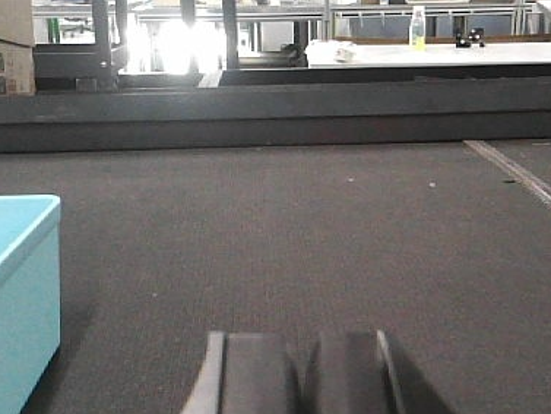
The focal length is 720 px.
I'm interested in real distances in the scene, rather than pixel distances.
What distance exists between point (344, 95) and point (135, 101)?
10.78 inches

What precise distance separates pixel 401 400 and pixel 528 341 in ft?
1.325

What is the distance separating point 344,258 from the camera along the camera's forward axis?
60.3 centimetres

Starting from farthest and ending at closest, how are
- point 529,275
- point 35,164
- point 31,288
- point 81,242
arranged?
1. point 35,164
2. point 81,242
3. point 529,275
4. point 31,288

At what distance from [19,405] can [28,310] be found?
0.169ft

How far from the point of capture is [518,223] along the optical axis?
26.48 inches

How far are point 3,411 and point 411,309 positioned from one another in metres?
0.272

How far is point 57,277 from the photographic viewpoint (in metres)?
0.469

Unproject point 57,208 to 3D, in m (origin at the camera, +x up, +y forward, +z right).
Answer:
(-0.001, 0.456, -0.135)

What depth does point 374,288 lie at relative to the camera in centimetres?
54.8

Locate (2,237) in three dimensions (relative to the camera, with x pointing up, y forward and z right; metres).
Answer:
(-0.020, 0.476, -0.177)

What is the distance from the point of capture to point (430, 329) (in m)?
0.485

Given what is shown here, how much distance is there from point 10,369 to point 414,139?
0.693 meters

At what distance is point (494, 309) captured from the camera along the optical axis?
51.1 centimetres

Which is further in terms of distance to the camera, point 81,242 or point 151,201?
point 151,201

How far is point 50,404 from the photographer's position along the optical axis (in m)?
0.417

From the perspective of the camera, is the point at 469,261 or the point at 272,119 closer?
the point at 469,261

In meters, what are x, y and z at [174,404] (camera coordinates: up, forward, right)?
(-0.111, 0.411, -0.056)

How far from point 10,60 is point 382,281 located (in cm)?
75.4

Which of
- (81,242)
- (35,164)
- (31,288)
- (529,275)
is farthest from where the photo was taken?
(35,164)

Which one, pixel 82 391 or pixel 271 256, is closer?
pixel 82 391

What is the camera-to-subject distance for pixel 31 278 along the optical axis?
1.367 feet

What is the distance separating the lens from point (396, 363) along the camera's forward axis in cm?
10.4
